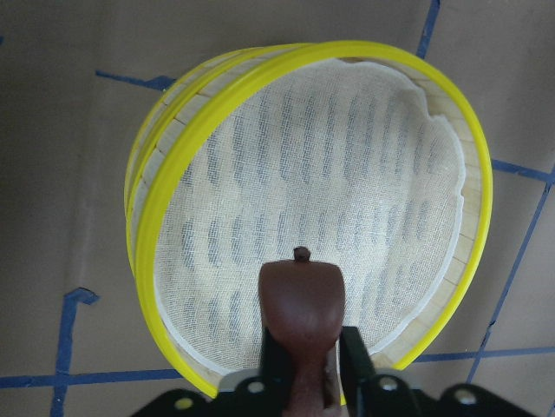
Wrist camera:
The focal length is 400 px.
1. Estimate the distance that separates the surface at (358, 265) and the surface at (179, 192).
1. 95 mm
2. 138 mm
2
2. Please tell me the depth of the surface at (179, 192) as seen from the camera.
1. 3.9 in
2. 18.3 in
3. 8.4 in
3
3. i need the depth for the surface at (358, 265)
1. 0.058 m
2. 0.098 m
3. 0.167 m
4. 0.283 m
4
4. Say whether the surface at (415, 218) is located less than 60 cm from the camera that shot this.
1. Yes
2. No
1
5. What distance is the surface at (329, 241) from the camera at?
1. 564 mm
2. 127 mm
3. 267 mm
3
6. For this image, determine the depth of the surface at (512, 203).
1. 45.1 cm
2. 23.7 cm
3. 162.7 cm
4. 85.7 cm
1
